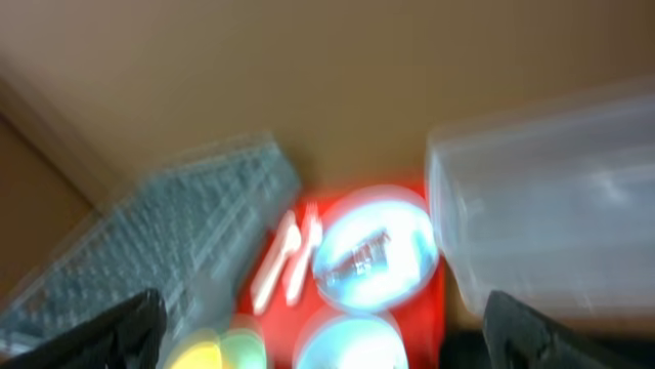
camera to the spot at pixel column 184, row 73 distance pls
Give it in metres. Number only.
0.700
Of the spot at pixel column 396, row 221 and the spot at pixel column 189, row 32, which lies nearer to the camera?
spot at pixel column 396, row 221
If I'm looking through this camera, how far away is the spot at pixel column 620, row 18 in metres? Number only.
0.450
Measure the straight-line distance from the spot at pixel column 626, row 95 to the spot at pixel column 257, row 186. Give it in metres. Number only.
0.617
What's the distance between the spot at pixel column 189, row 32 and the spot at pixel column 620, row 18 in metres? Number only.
0.692
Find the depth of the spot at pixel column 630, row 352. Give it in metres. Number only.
0.265
